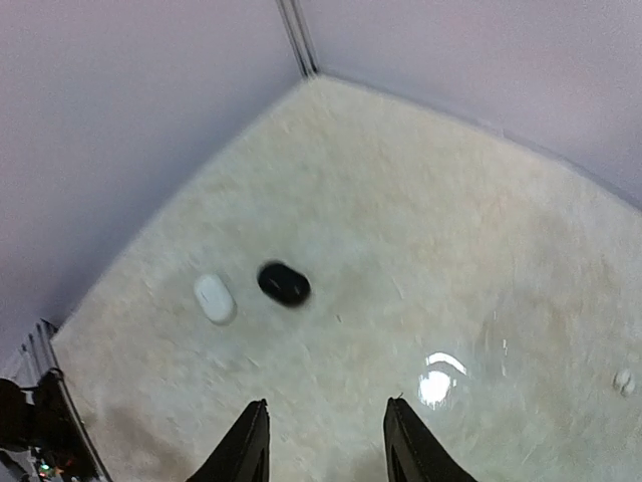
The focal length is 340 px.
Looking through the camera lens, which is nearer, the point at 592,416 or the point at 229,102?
the point at 592,416

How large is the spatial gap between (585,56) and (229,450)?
1.500ft

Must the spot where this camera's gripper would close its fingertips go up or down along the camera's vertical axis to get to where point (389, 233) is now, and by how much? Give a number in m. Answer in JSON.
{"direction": "up", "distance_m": 0.060}

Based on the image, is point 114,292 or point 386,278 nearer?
point 386,278

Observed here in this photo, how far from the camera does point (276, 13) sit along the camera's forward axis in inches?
21.32

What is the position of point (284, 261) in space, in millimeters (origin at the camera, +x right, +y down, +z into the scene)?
(-47, 27, 417)

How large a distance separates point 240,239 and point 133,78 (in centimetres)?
30.5

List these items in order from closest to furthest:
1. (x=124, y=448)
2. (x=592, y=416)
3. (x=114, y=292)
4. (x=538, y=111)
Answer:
(x=592, y=416) → (x=124, y=448) → (x=538, y=111) → (x=114, y=292)

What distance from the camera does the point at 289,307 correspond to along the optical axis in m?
0.38

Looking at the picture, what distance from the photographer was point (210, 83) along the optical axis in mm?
534

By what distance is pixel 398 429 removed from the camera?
0.245 feet

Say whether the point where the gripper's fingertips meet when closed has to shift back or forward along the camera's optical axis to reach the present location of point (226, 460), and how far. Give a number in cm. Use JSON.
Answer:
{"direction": "back", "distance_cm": 3.2}

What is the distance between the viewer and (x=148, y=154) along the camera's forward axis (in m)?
0.52

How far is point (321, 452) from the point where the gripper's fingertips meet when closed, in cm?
25.3

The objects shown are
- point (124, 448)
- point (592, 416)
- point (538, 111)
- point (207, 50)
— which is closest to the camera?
point (592, 416)

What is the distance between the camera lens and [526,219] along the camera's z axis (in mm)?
366

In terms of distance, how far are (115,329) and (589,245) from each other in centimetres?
64.1

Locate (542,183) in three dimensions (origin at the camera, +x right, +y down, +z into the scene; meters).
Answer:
(0.290, -0.074, 0.385)

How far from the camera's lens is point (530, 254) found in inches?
13.52

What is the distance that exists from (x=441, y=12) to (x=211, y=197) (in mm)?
431

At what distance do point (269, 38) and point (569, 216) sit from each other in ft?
1.90

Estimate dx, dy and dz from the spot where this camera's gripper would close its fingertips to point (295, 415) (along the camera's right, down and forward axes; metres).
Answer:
(-0.029, 0.126, 0.225)

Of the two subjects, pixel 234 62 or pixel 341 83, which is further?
pixel 341 83

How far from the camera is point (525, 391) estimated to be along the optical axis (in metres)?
0.27

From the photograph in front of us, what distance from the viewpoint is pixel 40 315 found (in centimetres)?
47.4

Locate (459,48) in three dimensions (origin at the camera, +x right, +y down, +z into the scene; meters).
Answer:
(0.189, -0.263, 0.396)

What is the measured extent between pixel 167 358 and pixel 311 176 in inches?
12.39
